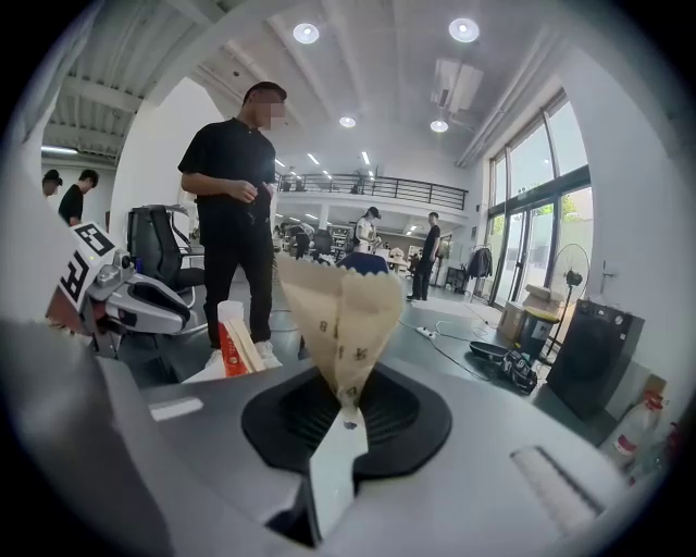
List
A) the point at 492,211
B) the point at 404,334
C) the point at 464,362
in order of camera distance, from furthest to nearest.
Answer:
the point at 492,211, the point at 404,334, the point at 464,362

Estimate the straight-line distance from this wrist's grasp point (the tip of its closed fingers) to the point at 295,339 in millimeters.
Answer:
1499

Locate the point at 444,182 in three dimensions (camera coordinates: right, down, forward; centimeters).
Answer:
(350.0, -344.8, 521.7)

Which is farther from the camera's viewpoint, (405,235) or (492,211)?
(405,235)

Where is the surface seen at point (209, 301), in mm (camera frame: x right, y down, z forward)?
(-870, 172, 817)

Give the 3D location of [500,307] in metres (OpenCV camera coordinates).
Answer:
(3.532, 0.790, 3.039)

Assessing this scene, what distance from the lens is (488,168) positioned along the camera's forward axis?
148.30 inches

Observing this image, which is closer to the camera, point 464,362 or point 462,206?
point 464,362

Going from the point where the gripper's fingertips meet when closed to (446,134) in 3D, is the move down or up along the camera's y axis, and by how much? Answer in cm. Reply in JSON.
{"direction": "up", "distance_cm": 494.6}

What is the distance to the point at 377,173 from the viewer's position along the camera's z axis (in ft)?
18.946

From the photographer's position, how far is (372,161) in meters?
5.751

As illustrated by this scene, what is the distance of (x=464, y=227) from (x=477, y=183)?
5.315 ft

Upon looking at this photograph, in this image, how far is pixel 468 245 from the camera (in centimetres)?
476.4

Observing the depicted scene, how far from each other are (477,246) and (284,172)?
812.2cm

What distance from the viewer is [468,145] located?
421.1cm

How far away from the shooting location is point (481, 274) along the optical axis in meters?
3.540

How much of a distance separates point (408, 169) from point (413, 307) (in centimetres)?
540.0

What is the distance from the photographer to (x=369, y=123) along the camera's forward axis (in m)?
4.746

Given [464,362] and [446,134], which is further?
[446,134]

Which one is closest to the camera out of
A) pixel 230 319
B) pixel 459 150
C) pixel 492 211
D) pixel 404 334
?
pixel 230 319

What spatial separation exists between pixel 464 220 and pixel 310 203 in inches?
235.87

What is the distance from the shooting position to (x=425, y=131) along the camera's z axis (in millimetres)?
4402

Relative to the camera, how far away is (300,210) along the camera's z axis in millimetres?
6494

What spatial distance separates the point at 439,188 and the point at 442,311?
195.89 inches

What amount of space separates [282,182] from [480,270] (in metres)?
8.160

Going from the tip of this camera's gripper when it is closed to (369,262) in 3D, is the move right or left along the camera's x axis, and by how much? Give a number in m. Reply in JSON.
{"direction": "right", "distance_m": 0.139}

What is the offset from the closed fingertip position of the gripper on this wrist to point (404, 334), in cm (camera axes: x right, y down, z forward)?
(60.4, 63.1, 163.3)
